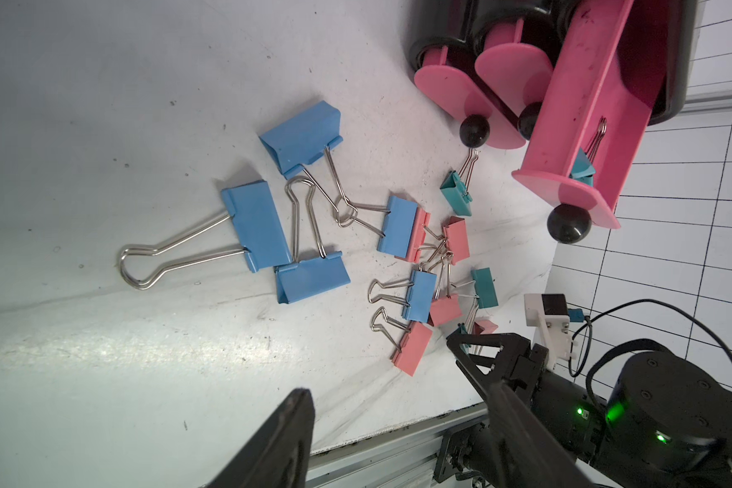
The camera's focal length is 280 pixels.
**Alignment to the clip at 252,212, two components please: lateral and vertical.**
Left by 8.3 centimetres, then up by 2.5 centimetres

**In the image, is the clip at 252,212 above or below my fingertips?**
Above

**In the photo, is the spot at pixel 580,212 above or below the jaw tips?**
Above

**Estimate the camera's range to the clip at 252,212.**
Around 16.9 centimetres

